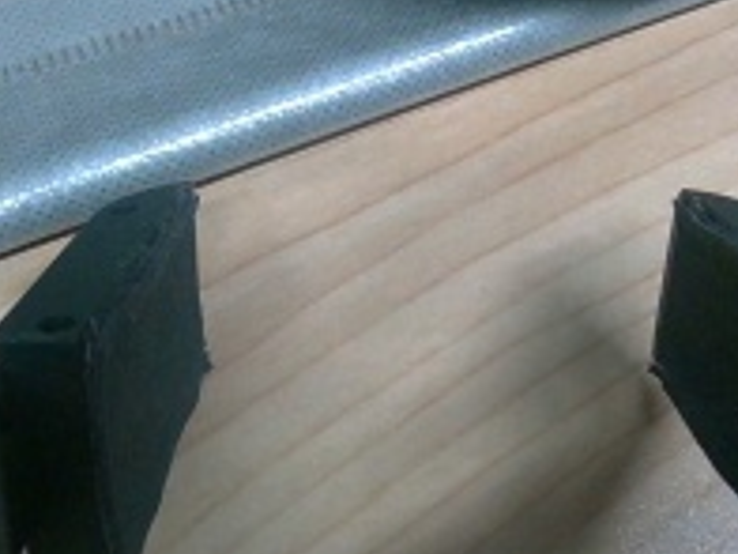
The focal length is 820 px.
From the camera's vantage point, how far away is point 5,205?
0.350 feet

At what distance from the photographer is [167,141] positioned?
11.3cm

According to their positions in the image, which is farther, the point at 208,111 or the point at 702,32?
the point at 702,32

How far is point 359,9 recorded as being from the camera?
5.00 inches

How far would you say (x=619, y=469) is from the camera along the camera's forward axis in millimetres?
105

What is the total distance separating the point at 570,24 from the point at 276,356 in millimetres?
71

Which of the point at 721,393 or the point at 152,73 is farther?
the point at 152,73

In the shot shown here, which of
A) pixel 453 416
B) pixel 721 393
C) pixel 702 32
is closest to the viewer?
pixel 721 393

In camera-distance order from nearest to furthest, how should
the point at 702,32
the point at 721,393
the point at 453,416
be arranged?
1. the point at 721,393
2. the point at 453,416
3. the point at 702,32

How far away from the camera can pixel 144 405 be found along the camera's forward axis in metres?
0.077

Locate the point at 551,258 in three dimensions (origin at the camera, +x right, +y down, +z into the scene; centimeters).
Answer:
(2.6, -0.3, 11.7)

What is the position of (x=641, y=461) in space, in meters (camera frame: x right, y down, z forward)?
(0.034, 0.023, 0.105)

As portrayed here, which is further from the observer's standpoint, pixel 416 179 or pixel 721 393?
pixel 416 179

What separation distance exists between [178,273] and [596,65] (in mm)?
82

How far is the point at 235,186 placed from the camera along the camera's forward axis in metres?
0.118

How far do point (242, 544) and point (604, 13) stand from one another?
97 millimetres

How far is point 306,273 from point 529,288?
1.22 inches

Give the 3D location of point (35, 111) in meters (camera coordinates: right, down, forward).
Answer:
(-0.048, -0.024, 0.114)

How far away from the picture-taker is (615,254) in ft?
0.388

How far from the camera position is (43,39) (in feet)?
0.395

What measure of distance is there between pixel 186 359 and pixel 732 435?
0.185 ft

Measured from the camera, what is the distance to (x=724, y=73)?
0.135 metres

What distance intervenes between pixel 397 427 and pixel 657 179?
56 millimetres
